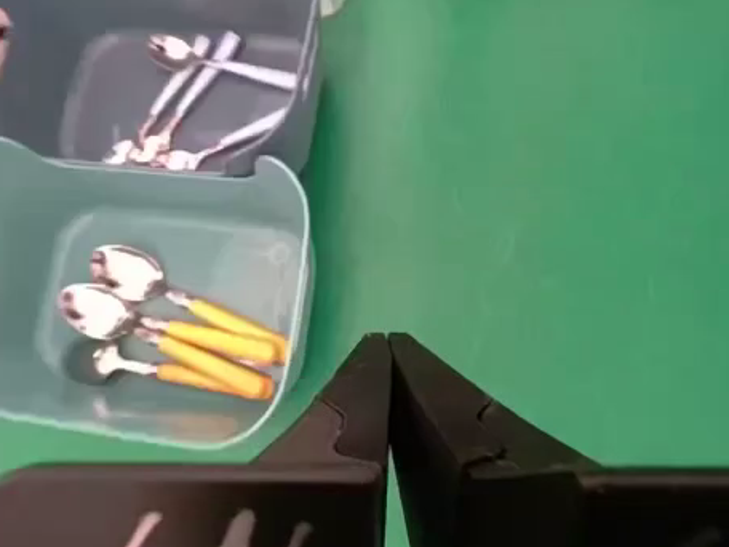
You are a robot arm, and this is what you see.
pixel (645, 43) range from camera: 43.8 cm
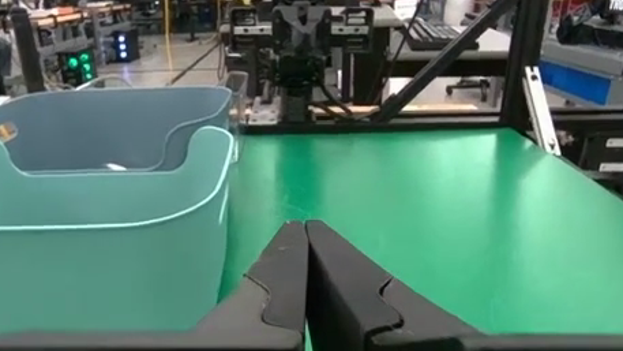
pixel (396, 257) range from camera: 44.9 cm
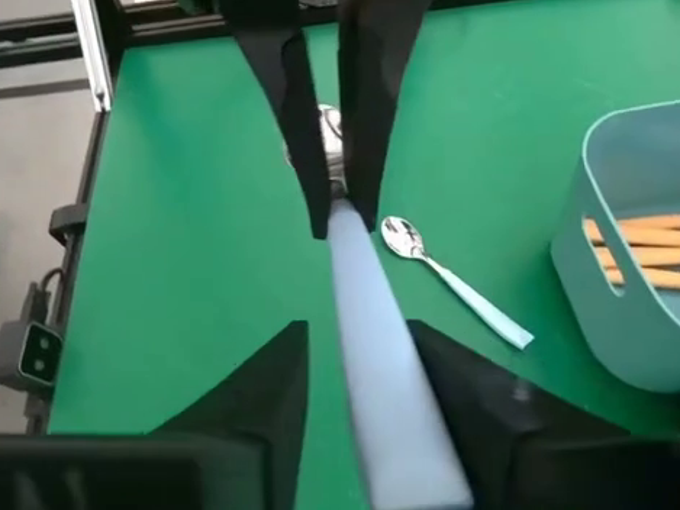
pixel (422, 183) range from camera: 45.9 cm
